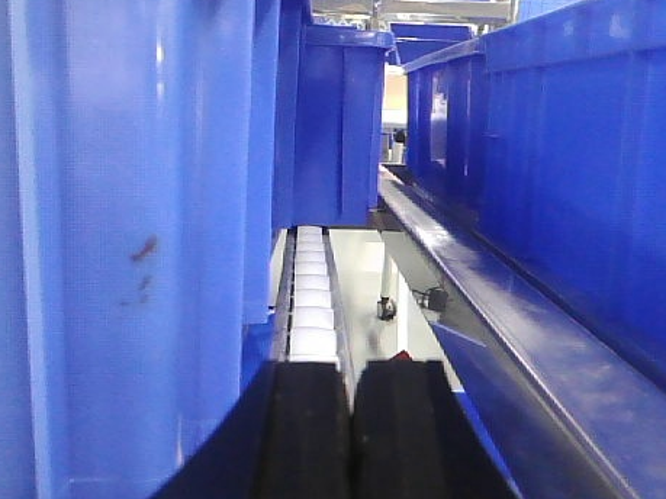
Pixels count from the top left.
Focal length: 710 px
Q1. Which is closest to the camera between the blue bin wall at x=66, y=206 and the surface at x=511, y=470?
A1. blue bin wall at x=66, y=206

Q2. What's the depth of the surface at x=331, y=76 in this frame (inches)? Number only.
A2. 24.2

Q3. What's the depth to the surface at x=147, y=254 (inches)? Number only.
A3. 7.1

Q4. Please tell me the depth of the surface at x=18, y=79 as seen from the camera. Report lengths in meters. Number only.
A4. 0.155

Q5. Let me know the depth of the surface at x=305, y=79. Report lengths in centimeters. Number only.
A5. 61.6

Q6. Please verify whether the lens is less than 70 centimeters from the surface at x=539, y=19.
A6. yes

